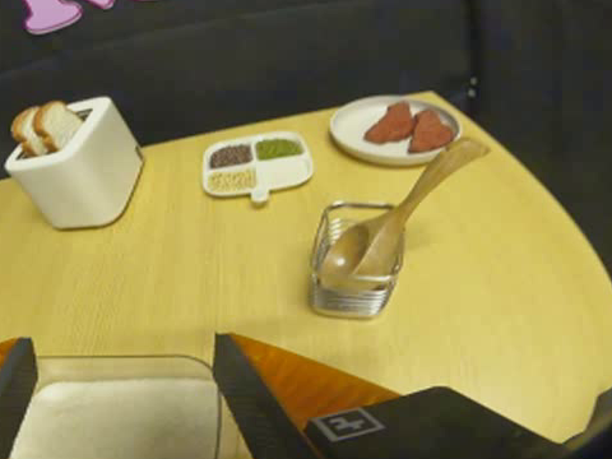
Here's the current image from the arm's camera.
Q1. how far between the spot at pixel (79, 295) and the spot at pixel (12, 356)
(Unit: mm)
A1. ~361 millimeters

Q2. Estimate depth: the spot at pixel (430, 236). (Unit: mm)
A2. ~468 millimeters

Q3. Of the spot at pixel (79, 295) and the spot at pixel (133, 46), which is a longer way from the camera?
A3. the spot at pixel (133, 46)

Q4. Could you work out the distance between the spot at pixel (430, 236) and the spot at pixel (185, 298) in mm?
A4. ~315 millimeters

